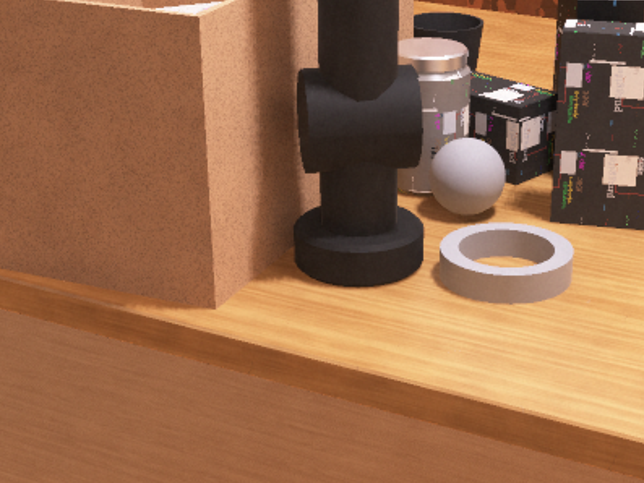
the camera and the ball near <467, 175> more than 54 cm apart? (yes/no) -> Yes.
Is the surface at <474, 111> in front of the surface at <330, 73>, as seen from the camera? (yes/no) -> No.
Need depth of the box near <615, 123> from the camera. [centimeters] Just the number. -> 114
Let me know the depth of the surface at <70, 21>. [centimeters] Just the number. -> 100
